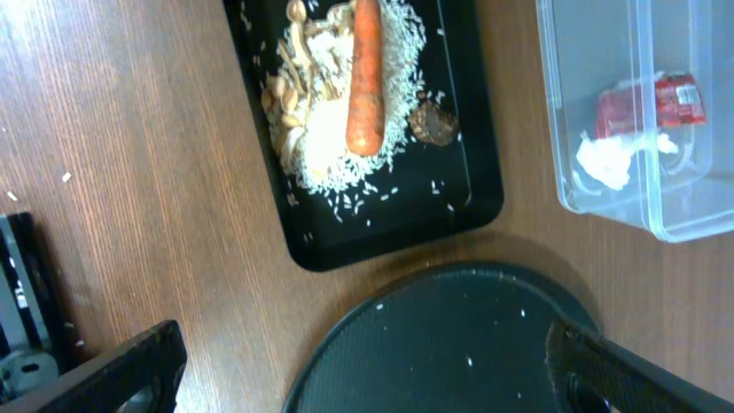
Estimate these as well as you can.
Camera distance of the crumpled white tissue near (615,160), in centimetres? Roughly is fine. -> 33 centimetres.
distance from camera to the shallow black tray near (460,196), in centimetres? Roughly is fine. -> 35 centimetres.
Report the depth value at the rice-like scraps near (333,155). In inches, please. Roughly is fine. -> 12 inches.
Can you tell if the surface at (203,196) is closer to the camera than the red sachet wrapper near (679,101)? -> Yes.
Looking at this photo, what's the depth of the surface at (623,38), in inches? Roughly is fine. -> 11 inches.
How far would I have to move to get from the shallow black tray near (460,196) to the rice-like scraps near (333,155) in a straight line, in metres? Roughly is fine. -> 0.13 metres.
